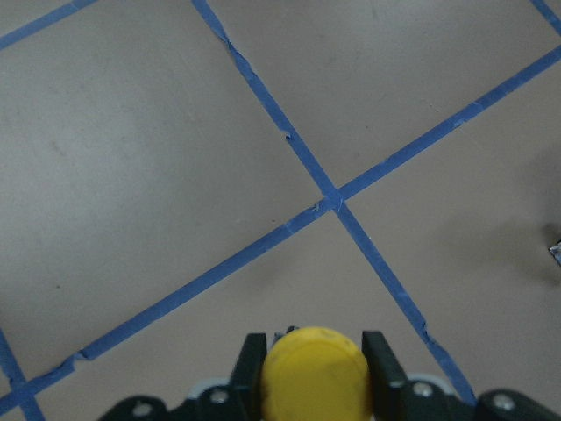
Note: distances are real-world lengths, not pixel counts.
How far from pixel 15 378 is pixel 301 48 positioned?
0.306 meters

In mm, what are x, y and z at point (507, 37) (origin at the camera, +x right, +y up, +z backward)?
(181, 140, -327)

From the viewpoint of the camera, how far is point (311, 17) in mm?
325

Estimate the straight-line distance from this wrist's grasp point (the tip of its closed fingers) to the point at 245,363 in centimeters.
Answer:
3.7

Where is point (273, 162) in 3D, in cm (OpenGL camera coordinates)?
(-0.7, 3.5, -29.8)

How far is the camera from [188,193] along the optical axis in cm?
29.1

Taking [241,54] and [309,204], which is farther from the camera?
[241,54]

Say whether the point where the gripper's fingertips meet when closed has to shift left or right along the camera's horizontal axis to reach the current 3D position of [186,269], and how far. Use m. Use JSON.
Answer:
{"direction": "left", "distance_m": 0.078}

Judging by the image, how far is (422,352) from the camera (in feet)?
0.895

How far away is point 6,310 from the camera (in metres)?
0.270

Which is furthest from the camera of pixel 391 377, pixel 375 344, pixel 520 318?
pixel 520 318

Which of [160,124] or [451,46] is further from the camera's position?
[451,46]

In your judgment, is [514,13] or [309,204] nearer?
[309,204]

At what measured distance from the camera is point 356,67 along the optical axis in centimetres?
31.7

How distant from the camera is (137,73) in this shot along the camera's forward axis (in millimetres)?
310

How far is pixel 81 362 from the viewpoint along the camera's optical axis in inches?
10.41

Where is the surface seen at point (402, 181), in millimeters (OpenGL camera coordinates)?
(88, 22, -299)

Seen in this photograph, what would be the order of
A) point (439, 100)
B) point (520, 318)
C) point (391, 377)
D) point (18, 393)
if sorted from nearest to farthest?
1. point (391, 377)
2. point (18, 393)
3. point (520, 318)
4. point (439, 100)

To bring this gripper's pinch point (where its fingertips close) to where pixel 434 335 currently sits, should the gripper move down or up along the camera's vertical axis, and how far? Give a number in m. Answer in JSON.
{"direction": "down", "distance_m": 0.027}

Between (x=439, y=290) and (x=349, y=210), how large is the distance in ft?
0.273

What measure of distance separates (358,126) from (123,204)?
0.593 ft

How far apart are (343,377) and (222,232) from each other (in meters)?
0.168

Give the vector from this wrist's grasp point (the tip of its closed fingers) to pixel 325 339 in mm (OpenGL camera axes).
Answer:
(3, 13, 21)

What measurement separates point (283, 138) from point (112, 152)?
0.409ft

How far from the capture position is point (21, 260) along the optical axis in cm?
27.7

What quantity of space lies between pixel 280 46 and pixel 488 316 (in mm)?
250

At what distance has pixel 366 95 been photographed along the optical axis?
31.2 centimetres
